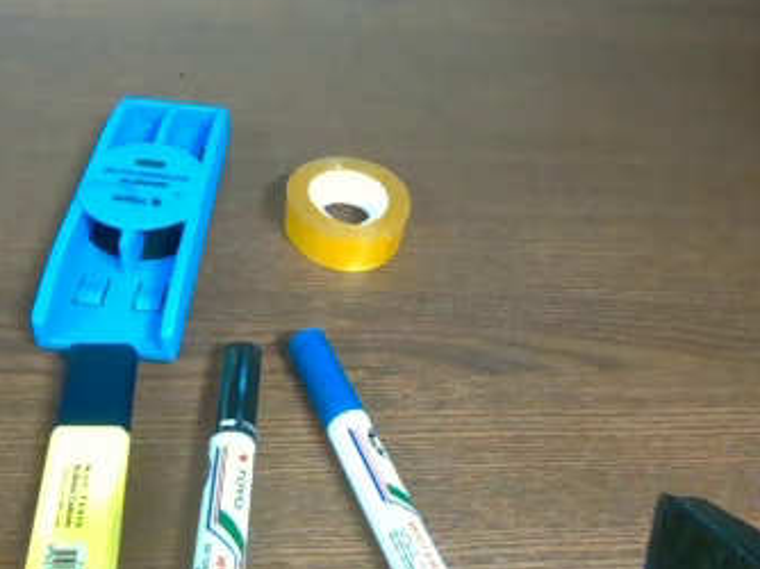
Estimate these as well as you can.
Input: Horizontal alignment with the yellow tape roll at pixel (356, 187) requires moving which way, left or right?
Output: Hmm, right.
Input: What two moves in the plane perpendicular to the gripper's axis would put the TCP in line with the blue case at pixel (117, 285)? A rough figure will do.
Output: Move 7 cm left and 6 cm down.
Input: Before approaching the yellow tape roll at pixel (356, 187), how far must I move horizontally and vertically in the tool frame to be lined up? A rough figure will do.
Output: It's 2 cm right and 4 cm down.
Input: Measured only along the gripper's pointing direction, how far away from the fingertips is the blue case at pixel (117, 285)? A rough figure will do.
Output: 19 cm in the pointing direction.
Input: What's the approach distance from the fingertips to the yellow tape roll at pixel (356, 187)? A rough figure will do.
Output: About 25 cm along the axis.
